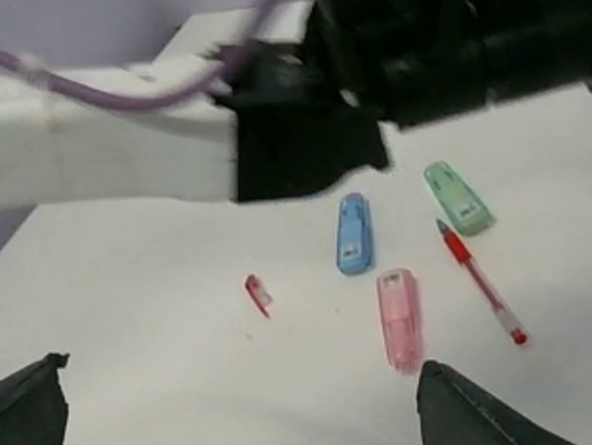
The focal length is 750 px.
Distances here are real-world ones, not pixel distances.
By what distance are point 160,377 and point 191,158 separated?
0.319 metres

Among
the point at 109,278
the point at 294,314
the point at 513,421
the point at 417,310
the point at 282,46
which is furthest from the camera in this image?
the point at 109,278

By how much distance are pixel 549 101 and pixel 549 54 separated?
28.9 cm

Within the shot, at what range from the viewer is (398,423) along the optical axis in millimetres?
485

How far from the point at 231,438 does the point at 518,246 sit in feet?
0.819

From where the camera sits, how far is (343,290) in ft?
1.927

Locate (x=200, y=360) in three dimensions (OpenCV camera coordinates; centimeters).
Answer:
(-7.8, 11.4, 60.7)

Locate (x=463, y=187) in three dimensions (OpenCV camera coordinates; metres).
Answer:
(0.129, -0.026, 0.586)

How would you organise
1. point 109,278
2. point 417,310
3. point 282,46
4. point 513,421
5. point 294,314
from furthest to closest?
point 109,278
point 294,314
point 417,310
point 282,46
point 513,421

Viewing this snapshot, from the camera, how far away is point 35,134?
1.071 feet

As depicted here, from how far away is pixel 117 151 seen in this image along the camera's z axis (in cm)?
33.7

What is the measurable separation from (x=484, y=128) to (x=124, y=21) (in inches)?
24.69

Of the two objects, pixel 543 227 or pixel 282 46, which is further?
pixel 543 227

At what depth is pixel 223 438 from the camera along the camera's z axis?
21.29 inches

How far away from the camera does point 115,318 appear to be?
69.4cm

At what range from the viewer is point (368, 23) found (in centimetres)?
33.3

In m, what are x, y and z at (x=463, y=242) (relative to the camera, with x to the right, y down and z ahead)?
(0.125, 0.016, 0.564)

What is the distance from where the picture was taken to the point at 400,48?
34.0 centimetres

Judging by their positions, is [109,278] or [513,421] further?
[109,278]

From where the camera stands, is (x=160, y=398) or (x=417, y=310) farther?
(x=160, y=398)

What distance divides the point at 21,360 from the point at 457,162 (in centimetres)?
45.4

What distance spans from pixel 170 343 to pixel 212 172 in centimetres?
32.2

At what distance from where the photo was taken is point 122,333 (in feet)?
2.212
